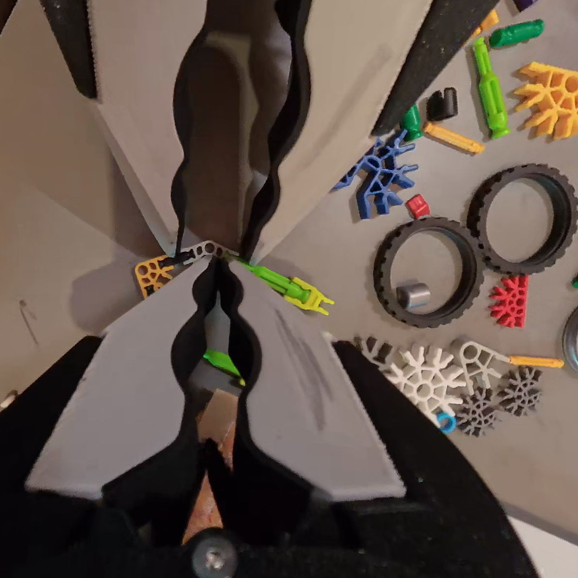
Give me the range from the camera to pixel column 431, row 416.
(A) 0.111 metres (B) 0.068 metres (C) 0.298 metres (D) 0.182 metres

(D) 0.182 metres

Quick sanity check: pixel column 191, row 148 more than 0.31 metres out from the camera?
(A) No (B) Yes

(A) No

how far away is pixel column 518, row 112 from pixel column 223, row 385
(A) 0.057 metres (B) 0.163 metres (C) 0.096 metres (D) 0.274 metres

(B) 0.163 metres

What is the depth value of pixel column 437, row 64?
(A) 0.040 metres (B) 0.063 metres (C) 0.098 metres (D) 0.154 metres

(C) 0.098 metres

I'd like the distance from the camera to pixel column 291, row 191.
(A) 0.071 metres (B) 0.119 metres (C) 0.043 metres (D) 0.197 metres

(B) 0.119 metres

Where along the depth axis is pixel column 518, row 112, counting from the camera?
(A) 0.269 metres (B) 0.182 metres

(B) 0.182 metres

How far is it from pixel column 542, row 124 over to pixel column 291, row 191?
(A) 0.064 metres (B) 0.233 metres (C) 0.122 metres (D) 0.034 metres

(C) 0.122 metres

